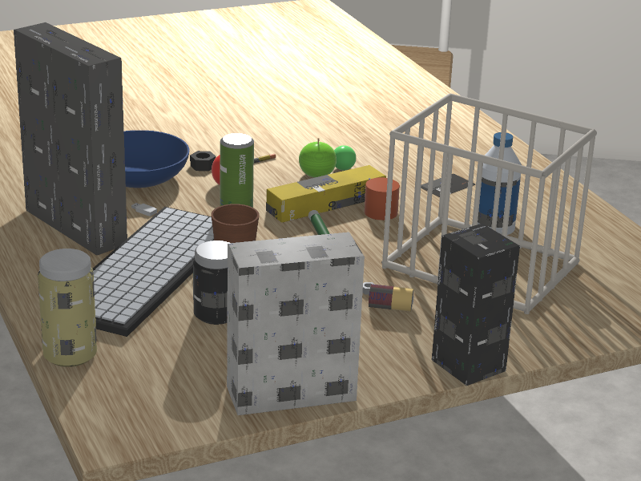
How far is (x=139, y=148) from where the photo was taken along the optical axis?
2425mm

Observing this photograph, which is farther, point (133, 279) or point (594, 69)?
point (594, 69)

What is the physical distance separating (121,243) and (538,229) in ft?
2.088

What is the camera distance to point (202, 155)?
2427 millimetres

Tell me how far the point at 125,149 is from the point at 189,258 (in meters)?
0.400

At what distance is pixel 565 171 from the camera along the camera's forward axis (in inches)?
78.61

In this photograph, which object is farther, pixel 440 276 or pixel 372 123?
pixel 372 123

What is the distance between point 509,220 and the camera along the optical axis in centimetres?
222.3

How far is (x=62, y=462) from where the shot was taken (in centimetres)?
305.1

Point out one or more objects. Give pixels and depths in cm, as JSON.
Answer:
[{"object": "nut", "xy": [202, 160], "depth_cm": 239.8}, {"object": "jar", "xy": [211, 282], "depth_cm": 192.3}]

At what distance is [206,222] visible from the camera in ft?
7.214

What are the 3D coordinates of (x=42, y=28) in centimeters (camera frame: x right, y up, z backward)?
(-41.8, 31.8, -211.9)

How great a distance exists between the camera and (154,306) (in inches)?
78.03

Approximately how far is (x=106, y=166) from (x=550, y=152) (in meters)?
2.751

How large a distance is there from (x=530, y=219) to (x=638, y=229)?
0.173m

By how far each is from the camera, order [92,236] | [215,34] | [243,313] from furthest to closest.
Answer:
[215,34] → [92,236] → [243,313]

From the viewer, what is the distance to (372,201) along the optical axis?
225.4 cm

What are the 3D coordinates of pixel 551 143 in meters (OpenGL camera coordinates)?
(0.752, 0.317, -4.590)
